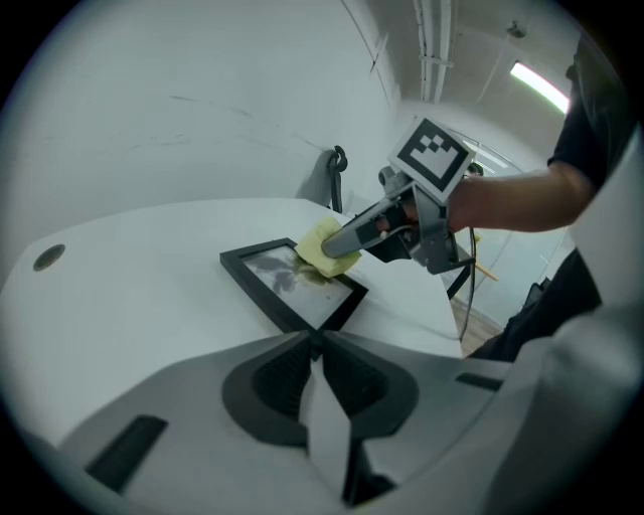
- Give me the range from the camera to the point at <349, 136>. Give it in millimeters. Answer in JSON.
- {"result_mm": 1172}
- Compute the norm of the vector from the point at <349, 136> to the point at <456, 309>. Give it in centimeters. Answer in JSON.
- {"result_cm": 303.6}
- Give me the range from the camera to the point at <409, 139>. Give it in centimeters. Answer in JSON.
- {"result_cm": 10.2}
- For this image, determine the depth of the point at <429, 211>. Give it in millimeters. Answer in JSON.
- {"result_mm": 119}
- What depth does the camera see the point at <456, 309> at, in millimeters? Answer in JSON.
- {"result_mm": 2034}
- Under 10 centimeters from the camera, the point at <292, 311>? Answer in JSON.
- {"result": false}
